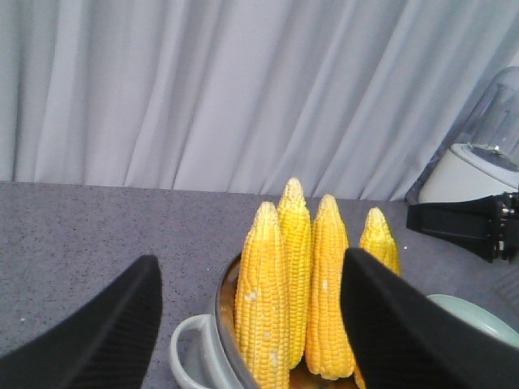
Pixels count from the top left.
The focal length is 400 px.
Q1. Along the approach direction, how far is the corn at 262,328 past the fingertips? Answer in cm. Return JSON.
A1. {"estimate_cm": 16.6}

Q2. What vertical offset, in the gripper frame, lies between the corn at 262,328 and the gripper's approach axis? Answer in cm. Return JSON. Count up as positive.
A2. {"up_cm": -16.8}

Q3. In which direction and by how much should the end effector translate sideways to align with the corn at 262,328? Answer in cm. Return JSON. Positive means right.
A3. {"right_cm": 1.2}

